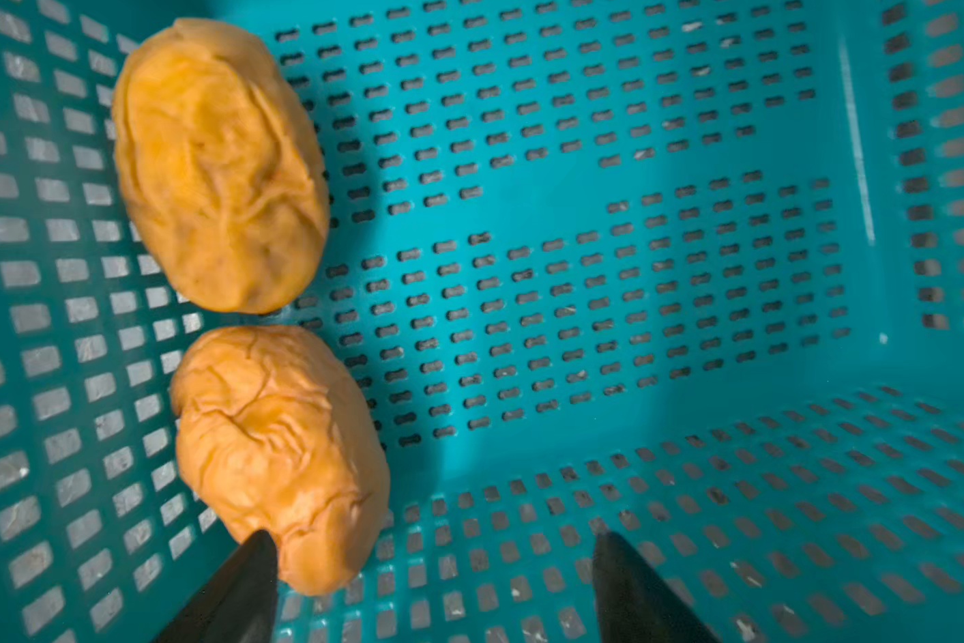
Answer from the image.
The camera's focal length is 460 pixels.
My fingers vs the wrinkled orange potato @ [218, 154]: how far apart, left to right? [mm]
69 mm to the left
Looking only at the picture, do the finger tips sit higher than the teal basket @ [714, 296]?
no
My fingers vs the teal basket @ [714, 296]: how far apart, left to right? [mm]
117 mm to the right
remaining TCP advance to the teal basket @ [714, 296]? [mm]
116 mm
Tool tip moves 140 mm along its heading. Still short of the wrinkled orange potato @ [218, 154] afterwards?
no
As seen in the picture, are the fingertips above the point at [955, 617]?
yes
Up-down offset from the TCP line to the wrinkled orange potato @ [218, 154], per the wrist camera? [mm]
60 mm up
